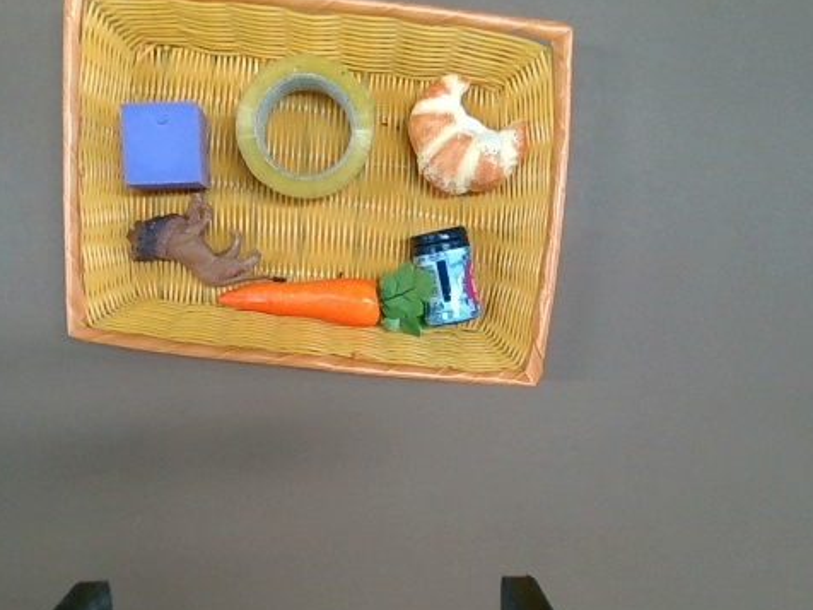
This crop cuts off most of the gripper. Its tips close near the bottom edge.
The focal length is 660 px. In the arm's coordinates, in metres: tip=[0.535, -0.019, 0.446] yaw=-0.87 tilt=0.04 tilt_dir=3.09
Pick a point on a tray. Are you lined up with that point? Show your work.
Tray: at (313, 356)
Where the gripper would land: (345, 353)
Offset right in the image ≈ -0.026 m
Offset up in the image ≈ -0.002 m
Image right, in the arm's axes = (cos(yaw), sin(yaw)) = (cos(-0.87), sin(-0.87)) = (0.645, -0.764)
Image up, in the arm's axes = (-sin(yaw), cos(yaw)) = (0.764, 0.645)
Move = offset right × image right + offset up × image up = -0.026 × (0.645, -0.764) + (-0.002) × (0.764, 0.645) = (-0.018, 0.019) m
Goal = tip + move = (0.535, -0.019) + (-0.018, 0.019) = (0.517, 0.000) m
Length of the move = √((-0.018)² + 0.019²) = 0.026 m
Lined up (within 0.02 m)? 0.026 ≥ 0.02, so no
